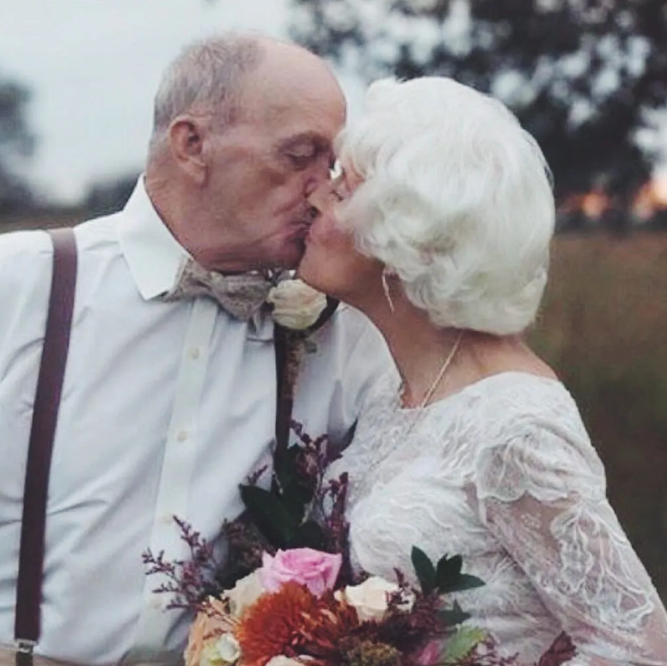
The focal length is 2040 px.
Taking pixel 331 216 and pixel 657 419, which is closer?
pixel 331 216

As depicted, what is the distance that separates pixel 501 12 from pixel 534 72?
0.32 meters

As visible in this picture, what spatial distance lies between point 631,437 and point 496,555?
7.60 meters

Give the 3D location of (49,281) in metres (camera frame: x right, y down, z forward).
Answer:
(-0.51, -0.09, 3.68)

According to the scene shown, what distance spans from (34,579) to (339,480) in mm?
577

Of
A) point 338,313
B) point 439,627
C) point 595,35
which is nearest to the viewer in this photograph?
point 439,627

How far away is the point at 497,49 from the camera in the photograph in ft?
31.0

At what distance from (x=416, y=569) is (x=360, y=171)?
2.38 ft

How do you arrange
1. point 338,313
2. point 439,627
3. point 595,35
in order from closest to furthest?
point 439,627 → point 338,313 → point 595,35

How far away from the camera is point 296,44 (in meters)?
3.91

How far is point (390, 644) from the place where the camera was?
132 inches

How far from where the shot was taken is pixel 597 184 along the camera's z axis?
970 centimetres

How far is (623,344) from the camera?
1103 cm

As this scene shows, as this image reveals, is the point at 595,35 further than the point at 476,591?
Yes

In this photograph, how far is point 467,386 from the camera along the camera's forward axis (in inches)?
142

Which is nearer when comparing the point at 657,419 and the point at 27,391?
the point at 27,391

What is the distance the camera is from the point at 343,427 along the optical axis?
12.9ft

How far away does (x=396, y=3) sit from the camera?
31.4ft

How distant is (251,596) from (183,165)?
2.73ft

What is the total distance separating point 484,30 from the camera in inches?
374

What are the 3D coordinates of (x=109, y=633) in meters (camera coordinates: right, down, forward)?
(-0.40, 0.54, 3.66)

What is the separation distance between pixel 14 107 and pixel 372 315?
23.7ft

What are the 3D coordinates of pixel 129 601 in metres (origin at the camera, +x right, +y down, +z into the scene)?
(-0.37, 0.48, 3.66)
